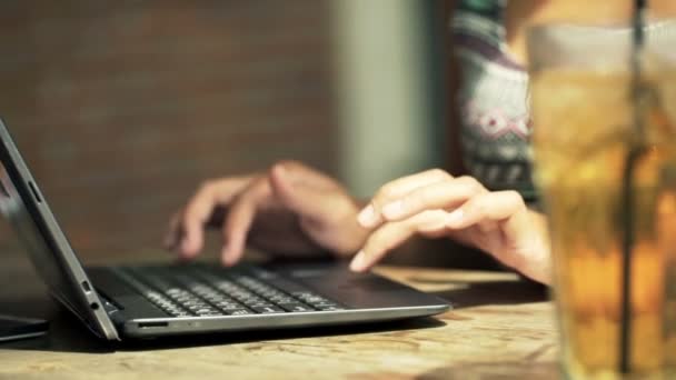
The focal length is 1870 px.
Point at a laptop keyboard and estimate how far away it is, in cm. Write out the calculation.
Position in the image: (222, 290)
Edges: (116, 272), (343, 306)
Size in the image = sqrt((343 - 116)^2 + (306 - 272)^2) = 230 px
True size ≈ 20.0 cm
Distance = focal length * true size / size in the image = 1870 * 20.0 / 230 = 162.6 cm
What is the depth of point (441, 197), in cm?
161.5
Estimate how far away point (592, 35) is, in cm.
120.3
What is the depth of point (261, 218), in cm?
204.6
